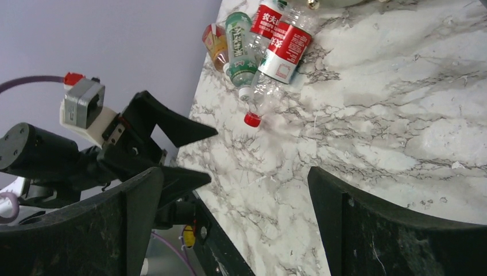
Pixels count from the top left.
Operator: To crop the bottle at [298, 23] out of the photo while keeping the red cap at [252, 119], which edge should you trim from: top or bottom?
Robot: top
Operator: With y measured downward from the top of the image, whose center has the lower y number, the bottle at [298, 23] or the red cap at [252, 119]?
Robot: the bottle
